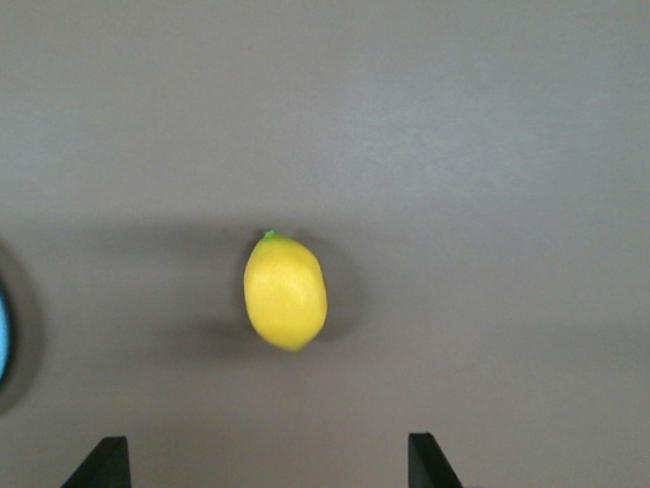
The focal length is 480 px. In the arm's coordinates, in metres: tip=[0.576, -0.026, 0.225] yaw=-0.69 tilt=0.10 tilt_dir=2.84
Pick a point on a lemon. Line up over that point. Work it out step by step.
Lemon: at (286, 297)
Going straight down, the gripper lands at: (306, 314)
Gap right in the picture ≈ -0.013 m
Gap up in the picture ≈ 0.013 m
Picture right, in the arm's axes = (cos(yaw), sin(yaw)) = (cos(-0.69), sin(-0.69)) = (0.771, -0.637)
Picture up, in the arm's axes = (-sin(yaw), cos(yaw)) = (0.637, 0.771)
Move = gap right × picture right + gap up × picture up = -0.013 × (0.771, -0.637) + 0.013 × (0.637, 0.771) = (-0.002, 0.018) m
Goal = tip + move = (0.576, -0.026) + (-0.002, 0.018) = (0.574, -0.008) m
Length of the move = √((-0.002)² + 0.018²) = 0.018 m
Lined up before moving (within 0.02 m)? 0.018 < 0.02, so yes
